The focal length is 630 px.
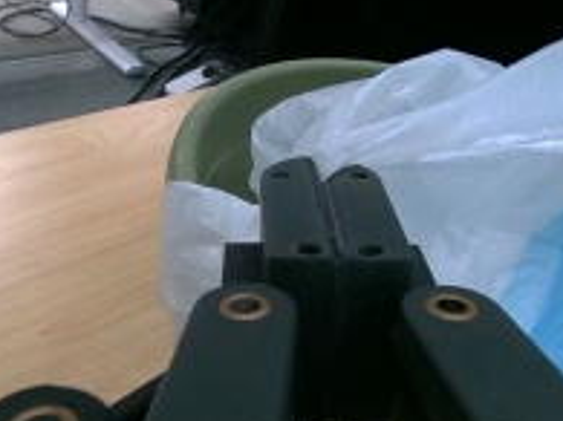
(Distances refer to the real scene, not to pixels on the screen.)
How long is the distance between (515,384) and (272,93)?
0.23 metres

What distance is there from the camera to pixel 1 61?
6.005 feet

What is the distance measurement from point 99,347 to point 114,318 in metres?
0.03

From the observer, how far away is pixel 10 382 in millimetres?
346

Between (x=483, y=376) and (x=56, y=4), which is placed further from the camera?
(x=56, y=4)

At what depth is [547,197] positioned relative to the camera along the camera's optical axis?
0.14 metres

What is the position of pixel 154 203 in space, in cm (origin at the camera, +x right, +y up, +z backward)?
(-10.1, 0.6, -50.1)

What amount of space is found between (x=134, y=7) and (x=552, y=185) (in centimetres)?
242.2

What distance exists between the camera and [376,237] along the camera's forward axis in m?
0.09

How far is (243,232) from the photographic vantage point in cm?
14.5

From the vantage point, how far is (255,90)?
0.27m

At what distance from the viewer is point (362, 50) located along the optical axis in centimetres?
171.3

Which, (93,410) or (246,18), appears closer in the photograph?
(93,410)

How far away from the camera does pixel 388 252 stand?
0.289 ft

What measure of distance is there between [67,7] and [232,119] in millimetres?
2042

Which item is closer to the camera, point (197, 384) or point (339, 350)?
point (197, 384)

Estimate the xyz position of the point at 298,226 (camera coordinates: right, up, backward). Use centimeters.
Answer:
(0.3, -0.2, -9.5)
